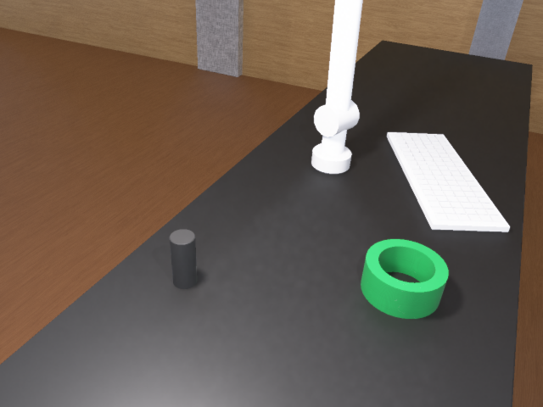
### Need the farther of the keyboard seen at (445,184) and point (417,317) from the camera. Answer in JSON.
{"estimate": "keyboard seen at (445,184)"}

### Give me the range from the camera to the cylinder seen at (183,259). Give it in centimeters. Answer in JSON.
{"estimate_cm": 62.8}

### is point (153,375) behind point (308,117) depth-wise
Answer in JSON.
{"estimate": false}

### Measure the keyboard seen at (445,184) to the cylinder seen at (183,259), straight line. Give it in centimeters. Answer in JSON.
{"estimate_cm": 52.8}

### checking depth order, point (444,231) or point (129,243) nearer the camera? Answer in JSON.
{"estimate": "point (444,231)"}

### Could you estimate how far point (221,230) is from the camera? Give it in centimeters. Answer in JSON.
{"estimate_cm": 77.5}

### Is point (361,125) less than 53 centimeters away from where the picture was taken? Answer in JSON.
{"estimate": false}

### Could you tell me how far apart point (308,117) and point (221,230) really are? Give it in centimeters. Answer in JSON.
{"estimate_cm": 50.6}

